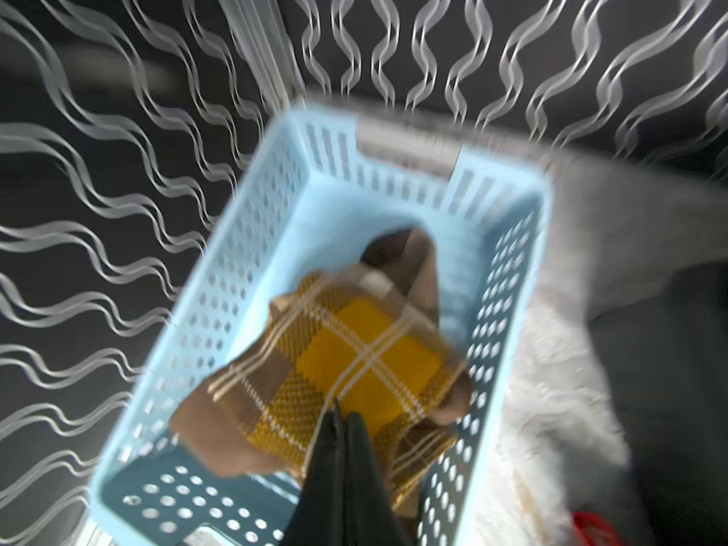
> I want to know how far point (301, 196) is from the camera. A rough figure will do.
It's about 0.31m away.
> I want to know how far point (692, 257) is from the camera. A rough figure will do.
It's about 0.27m away.
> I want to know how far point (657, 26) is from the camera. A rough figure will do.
It's about 0.22m away.
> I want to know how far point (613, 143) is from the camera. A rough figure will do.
It's about 0.31m away.
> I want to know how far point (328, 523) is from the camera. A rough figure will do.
It's about 0.06m away.
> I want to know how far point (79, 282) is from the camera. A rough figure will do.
It's about 0.22m away.
